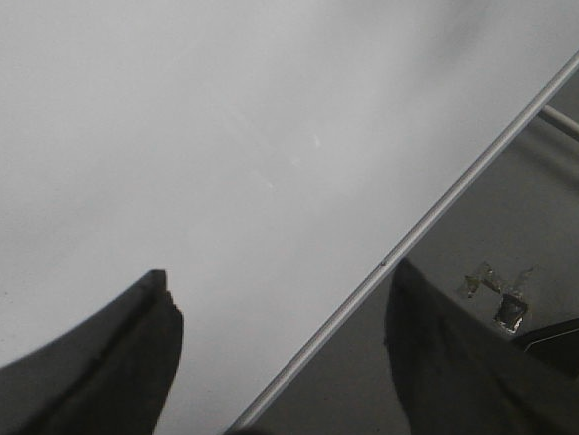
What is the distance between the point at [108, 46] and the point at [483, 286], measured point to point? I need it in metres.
Best guess: 1.054m.
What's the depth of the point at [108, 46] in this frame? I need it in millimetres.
It's about 262mm away.
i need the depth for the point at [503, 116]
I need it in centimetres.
Maybe 46.7cm.
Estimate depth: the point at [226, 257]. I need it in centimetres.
Depth: 35.5cm.
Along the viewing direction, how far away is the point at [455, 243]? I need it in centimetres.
That's 117.6cm.
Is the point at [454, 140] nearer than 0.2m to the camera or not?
no
